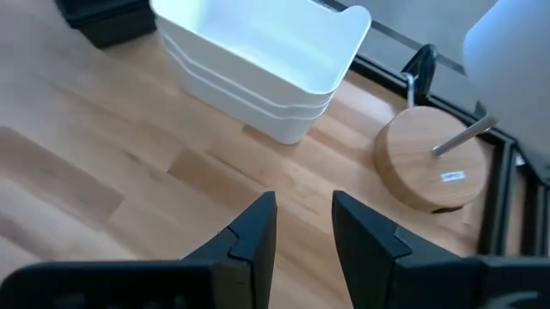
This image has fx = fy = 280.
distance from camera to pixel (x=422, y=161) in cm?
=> 35.0 centimetres
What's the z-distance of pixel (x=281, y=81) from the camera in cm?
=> 25.3 centimetres
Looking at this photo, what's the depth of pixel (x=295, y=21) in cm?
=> 35.3 centimetres
